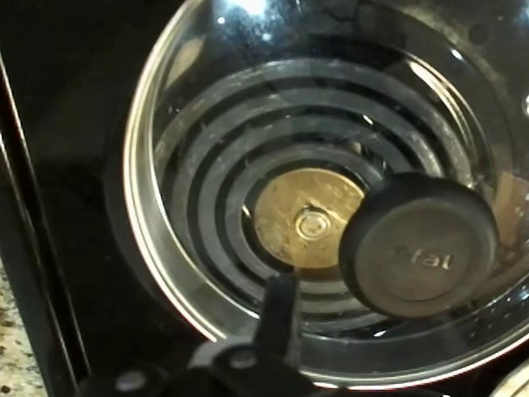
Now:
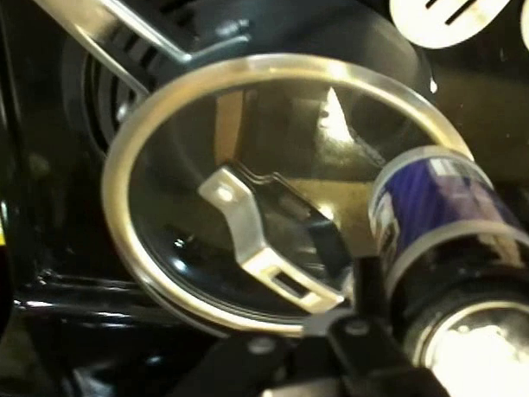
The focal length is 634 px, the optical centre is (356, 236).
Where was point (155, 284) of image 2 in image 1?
out of view
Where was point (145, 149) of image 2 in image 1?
out of view
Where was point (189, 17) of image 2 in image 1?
out of view
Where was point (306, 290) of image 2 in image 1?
out of view
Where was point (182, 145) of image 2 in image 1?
out of view
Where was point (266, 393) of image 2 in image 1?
on the gripper
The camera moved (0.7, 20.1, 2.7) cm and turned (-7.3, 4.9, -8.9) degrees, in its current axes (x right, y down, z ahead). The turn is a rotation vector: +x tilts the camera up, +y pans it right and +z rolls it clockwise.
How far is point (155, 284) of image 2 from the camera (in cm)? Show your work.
In image 1: out of view, so can't triangulate
Depth ≈ 32.8 cm
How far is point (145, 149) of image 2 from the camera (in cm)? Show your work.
In image 1: out of view, so can't triangulate
Depth ≈ 27.6 cm
